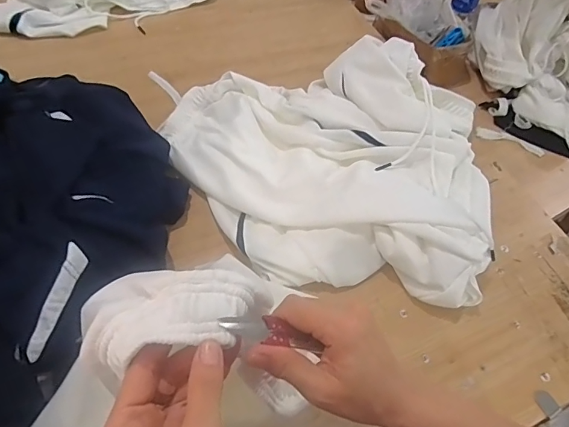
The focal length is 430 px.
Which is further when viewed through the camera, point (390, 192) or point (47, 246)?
point (390, 192)

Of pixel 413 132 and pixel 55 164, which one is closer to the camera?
pixel 55 164

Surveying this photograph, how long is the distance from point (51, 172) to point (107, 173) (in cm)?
6.3

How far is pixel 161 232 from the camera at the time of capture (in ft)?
1.88

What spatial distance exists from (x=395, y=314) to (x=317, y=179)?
8.68 inches

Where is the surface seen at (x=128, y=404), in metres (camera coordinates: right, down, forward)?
(-0.087, 0.107, 0.256)

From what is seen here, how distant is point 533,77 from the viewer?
799 millimetres

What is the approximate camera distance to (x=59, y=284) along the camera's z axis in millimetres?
468

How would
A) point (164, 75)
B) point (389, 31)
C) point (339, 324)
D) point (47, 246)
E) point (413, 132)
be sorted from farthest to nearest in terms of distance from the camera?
1. point (389, 31)
2. point (164, 75)
3. point (413, 132)
4. point (47, 246)
5. point (339, 324)

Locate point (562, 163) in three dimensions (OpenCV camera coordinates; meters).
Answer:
(0.528, -0.094, 0.773)

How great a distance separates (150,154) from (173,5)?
462mm

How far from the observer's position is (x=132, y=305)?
297 mm

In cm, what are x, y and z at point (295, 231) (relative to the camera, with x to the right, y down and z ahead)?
(1.6, 2.5, 59.9)

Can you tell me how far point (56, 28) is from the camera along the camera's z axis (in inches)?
33.51

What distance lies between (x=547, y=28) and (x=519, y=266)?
0.51 metres

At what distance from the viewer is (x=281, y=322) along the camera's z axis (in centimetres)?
30.0

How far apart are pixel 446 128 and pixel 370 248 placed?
236 millimetres

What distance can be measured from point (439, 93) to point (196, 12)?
55.2 centimetres

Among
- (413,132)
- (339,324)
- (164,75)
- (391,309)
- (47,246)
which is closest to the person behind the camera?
(339,324)

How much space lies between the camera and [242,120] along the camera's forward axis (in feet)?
2.23

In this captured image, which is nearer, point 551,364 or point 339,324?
point 339,324

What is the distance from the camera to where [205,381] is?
0.26 m

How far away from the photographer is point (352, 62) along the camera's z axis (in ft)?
2.28
